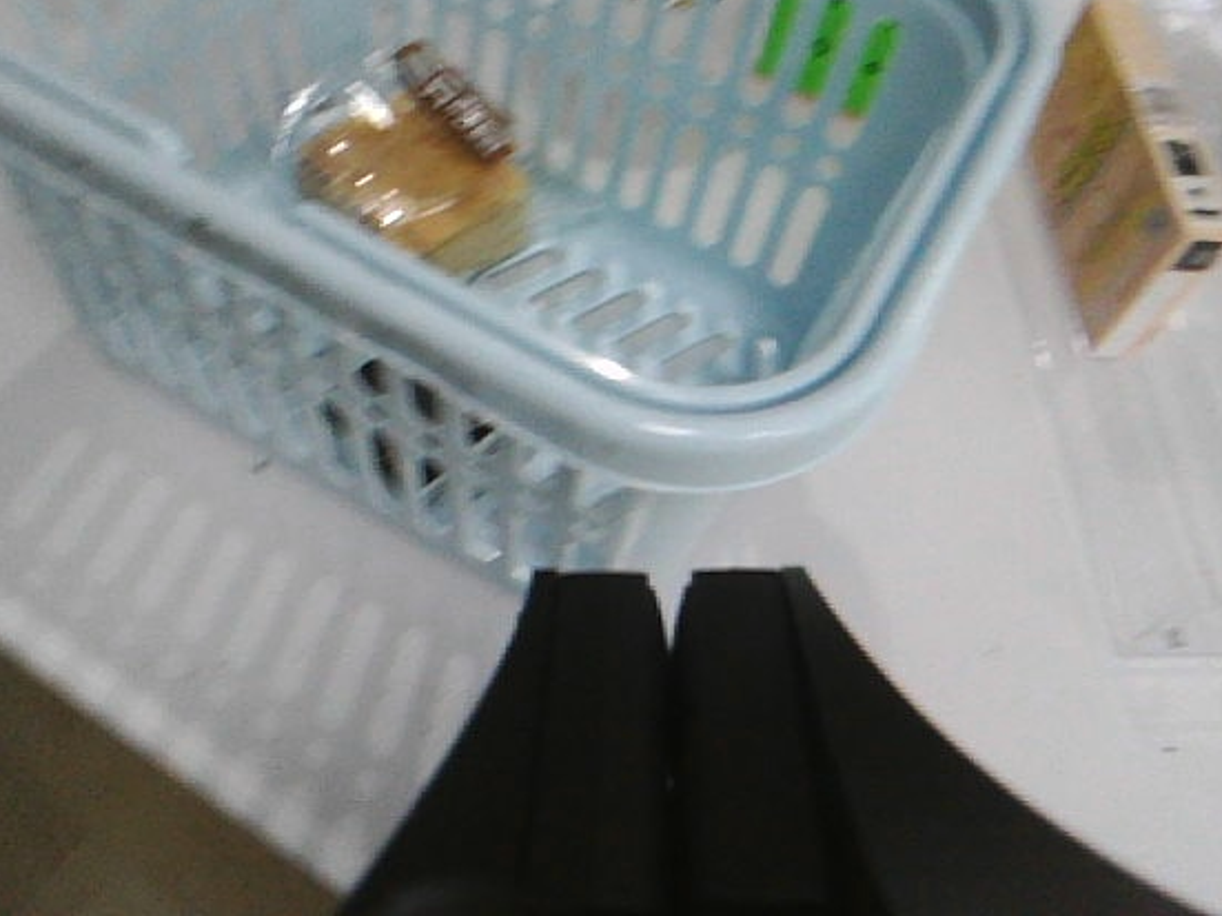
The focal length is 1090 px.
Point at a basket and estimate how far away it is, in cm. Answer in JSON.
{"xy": [768, 67], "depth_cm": 43.9}
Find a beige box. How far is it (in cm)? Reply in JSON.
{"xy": [1136, 200], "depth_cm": 47.3}
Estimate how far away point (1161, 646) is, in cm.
42.8
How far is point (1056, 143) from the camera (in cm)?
54.2
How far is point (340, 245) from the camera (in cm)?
24.6
